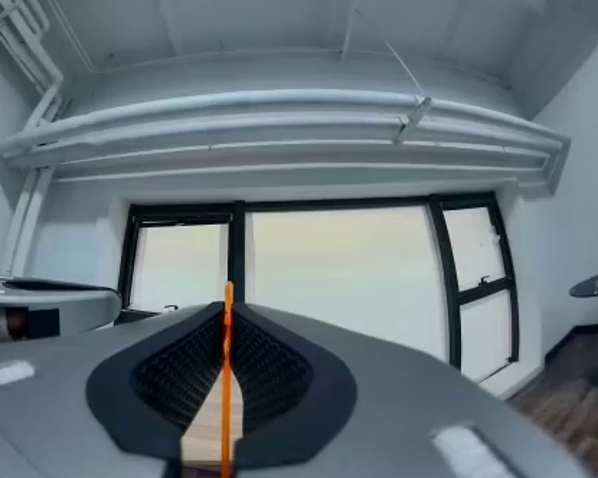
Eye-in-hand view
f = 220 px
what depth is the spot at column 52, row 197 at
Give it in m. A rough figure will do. 1.02 meters
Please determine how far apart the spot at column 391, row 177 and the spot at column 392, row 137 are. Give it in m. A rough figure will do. 0.29 meters
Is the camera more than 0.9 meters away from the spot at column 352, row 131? yes
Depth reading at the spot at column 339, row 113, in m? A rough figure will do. 1.14 meters
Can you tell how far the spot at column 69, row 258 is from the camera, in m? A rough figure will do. 0.98 meters
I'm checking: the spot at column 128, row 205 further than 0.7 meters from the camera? yes
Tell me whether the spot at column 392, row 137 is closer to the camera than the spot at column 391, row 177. yes
